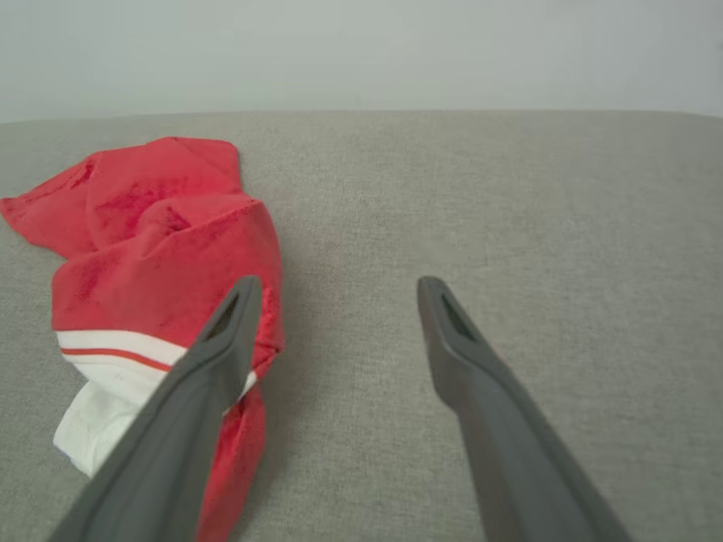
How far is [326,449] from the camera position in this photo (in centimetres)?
20.0

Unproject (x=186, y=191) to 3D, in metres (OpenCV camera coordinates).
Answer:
(-0.137, -0.063, 0.298)

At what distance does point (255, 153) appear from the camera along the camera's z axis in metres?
0.37

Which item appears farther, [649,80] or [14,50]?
[14,50]

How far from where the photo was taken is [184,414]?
68 millimetres

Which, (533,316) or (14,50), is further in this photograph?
(14,50)

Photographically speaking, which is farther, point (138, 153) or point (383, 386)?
point (138, 153)

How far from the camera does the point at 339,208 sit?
308mm

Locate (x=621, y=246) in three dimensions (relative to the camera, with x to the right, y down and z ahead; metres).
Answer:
(0.175, -0.017, 0.274)

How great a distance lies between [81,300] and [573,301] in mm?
289

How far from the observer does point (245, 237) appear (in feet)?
0.62

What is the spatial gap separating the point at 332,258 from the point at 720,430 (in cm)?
22.8

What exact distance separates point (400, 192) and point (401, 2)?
0.33m

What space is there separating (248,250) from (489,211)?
0.19m

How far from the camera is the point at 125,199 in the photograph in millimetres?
293

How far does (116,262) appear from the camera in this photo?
20.9 cm

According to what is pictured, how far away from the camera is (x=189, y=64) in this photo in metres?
0.58
